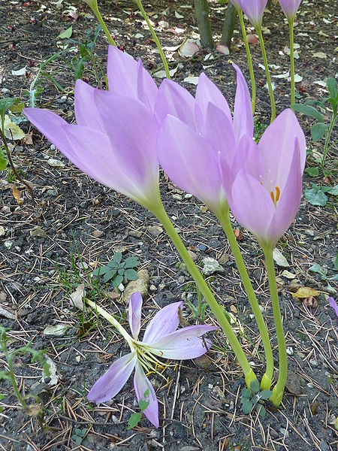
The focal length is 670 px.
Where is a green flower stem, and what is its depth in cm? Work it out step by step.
Location: (206, 293)
Endpoints: (157, 206), (253, 379)
Size in the image = sqrt((253 - 157)**2 + (379 - 206)**2) = 198 px
Actual size ~ 12.7 cm
Distance = focal length * actual size / size in the image = 670 * 12.7 / 198 = 43.0 cm
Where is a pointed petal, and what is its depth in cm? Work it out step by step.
Location: (288, 199)
Endpoints: (273, 244), (297, 138)
Size in the image = sqrt((297 - 273)**2 + (244 - 138)**2) = 109 px
Actual size ~ 5.8 cm
Distance = focal length * actual size / size in the image = 670 * 5.8 / 109 = 35.7 cm
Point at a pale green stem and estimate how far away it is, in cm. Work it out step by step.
Location: (251, 298)
Endpoints: (224, 209), (269, 388)
Size in the image = sqrt((269 - 224)**2 + (388 - 209)**2) = 185 px
Actual size ~ 11.7 cm
Distance = focal length * actual size / size in the image = 670 * 11.7 / 185 = 42.4 cm
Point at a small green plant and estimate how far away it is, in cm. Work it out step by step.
Location: (119, 269)
Endpoints: (93, 275), (139, 263)
Size in the image = sqrt((139 - 93)**2 + (275 - 263)**2) = 48 px
Actual size ~ 4.2 cm
Distance = focal length * actual size / size in the image = 670 * 4.2 / 48 = 58.6 cm
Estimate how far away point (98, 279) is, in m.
0.598
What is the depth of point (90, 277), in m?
0.592
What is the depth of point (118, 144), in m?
0.351
